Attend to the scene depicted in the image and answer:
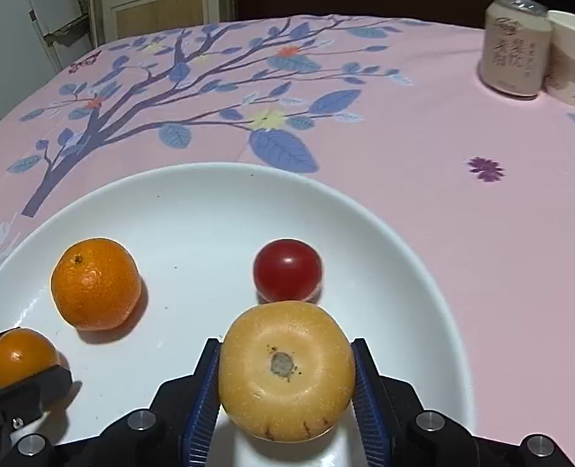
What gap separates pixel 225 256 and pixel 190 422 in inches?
5.04

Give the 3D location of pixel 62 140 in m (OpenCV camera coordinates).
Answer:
(-0.234, -0.099, 0.338)

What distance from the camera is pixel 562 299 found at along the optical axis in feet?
0.537

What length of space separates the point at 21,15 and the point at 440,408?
1.604 m

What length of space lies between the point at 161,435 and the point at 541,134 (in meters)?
0.328

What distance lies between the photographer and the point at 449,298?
0.177 metres

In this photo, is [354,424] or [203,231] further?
[203,231]

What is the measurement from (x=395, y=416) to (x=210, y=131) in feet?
0.896

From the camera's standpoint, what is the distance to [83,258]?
0.526 feet

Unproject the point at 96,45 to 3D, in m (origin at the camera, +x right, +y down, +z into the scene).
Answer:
(-0.783, -0.782, 1.285)

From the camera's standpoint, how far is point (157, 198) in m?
0.212

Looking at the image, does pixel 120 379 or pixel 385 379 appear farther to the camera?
pixel 120 379

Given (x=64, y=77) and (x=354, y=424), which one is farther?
(x=64, y=77)

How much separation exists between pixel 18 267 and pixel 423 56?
40.3cm

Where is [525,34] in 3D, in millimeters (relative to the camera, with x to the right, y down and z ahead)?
(204, -175, 248)

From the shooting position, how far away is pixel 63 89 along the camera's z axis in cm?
44.0

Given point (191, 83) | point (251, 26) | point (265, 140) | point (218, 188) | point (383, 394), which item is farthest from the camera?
point (251, 26)

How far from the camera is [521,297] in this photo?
0.170 m

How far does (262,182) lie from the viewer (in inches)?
7.83

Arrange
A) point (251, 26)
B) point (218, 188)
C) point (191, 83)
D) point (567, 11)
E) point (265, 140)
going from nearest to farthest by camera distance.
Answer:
point (218, 188) → point (265, 140) → point (191, 83) → point (251, 26) → point (567, 11)

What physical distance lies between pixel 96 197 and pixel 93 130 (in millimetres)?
175

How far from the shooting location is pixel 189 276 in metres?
0.196

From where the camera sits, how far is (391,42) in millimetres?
382
